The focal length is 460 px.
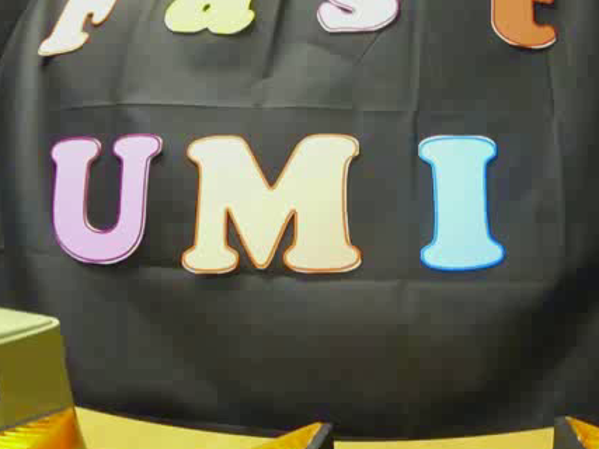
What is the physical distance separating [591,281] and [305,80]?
795 millimetres

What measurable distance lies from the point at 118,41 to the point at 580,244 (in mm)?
1235

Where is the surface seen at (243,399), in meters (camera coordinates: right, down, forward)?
(-0.136, 0.405, 0.908)

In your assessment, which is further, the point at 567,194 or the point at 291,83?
the point at 291,83

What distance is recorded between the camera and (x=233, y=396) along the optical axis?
91.1 centimetres

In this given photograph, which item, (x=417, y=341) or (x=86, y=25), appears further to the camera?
(x=86, y=25)

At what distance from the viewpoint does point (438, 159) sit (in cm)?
89.6

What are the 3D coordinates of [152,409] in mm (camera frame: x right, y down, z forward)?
(-358, 447, 928)

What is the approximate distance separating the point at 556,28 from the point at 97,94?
113.8 centimetres

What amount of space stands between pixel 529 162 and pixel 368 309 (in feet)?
1.590

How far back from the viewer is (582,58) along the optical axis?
88.5 centimetres

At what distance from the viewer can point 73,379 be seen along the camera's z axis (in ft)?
3.091

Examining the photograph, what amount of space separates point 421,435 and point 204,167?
78.0 centimetres

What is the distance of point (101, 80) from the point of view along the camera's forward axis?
1029 mm

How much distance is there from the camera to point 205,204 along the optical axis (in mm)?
938

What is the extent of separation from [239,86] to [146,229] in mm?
396

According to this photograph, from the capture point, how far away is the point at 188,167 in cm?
95.5

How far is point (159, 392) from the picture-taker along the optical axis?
923mm

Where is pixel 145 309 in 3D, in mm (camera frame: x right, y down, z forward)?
(-336, 191, 931)

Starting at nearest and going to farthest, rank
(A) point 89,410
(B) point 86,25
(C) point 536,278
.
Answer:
1. (C) point 536,278
2. (A) point 89,410
3. (B) point 86,25

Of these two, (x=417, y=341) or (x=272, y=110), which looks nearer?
(x=417, y=341)

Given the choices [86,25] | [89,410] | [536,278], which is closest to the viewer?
[536,278]

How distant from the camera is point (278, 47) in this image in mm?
1010
